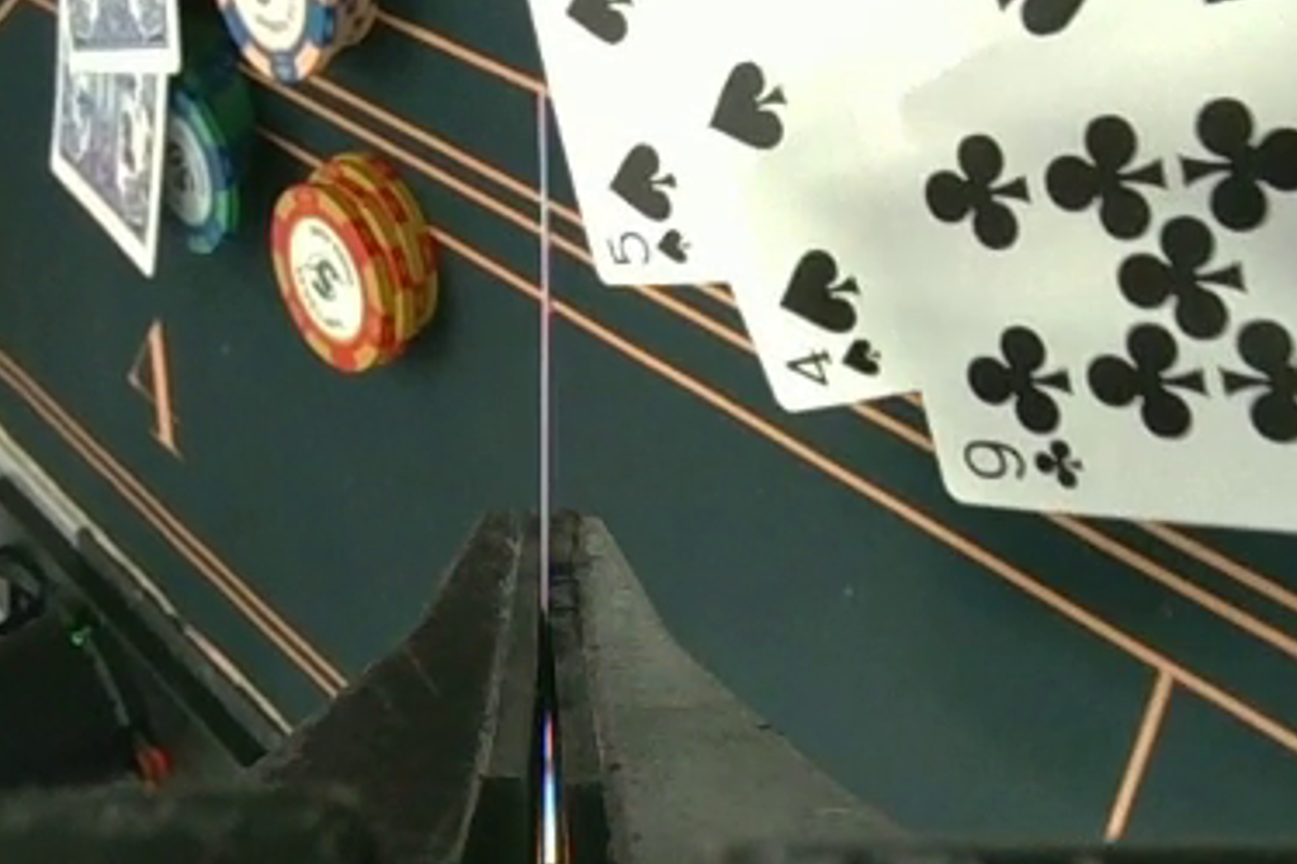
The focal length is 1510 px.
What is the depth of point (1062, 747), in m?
0.218
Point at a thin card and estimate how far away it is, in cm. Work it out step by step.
Pixel: (1264, 296)
Edge pixels: (1218, 7), (1287, 530)
Size in pixels = sqrt((1287 - 1218)**2 + (530 - 7)**2) = 528 px
Physical size ~ 6.2 cm
Distance = focal length * physical size / size in pixels = 1510 * 6.2 / 528 = 17.7 cm
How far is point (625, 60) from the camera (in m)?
0.239
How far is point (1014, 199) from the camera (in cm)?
19.3
